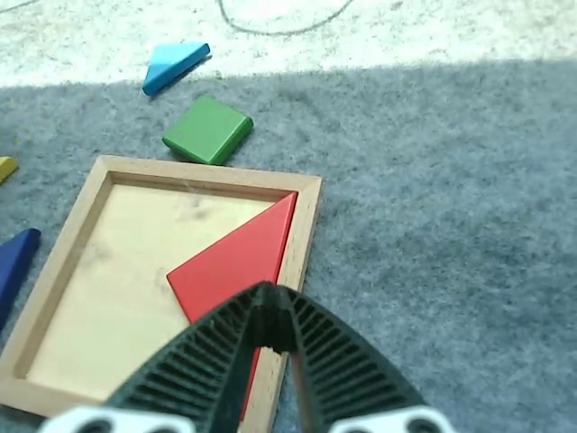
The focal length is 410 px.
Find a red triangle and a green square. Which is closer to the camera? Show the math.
Red triangle: pixel (245, 259), depth ≈ 17.3 cm
Green square: pixel (207, 133), depth ≈ 21.0 cm
Depths: 17.3 < 21.0
Closer to the camera: red triangle
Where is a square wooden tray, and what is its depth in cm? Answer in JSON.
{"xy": [101, 310], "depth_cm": 18.0}
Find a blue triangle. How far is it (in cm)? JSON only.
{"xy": [173, 59], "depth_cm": 24.0}
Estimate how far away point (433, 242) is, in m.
0.172
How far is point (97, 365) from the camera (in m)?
0.169
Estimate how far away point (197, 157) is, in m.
0.204
